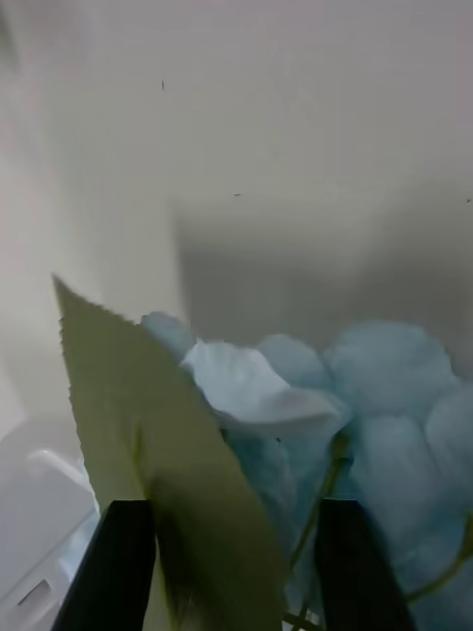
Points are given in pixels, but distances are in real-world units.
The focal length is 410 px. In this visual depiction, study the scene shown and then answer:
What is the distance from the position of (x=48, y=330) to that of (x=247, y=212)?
147mm

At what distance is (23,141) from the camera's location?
0.147 m

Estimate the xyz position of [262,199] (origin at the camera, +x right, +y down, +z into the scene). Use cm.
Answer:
(0.7, -3.0, 10.5)

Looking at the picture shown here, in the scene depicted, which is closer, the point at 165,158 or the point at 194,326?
the point at 165,158

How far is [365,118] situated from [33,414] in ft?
0.961

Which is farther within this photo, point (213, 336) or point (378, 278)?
point (213, 336)

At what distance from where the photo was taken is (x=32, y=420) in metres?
0.300

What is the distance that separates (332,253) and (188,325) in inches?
2.53

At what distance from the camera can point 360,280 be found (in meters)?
0.102

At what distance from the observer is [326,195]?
95 mm

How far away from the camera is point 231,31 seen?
8.9 centimetres

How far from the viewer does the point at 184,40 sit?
0.095 meters

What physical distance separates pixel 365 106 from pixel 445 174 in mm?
21

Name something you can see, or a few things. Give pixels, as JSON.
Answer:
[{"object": "green leaf", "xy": [146, 413]}]

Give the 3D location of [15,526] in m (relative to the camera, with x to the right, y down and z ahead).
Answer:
(-0.101, 0.096, 0.185)

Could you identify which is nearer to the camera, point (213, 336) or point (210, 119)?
point (210, 119)

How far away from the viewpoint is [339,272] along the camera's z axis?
104mm

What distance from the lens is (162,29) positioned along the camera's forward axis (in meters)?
0.097
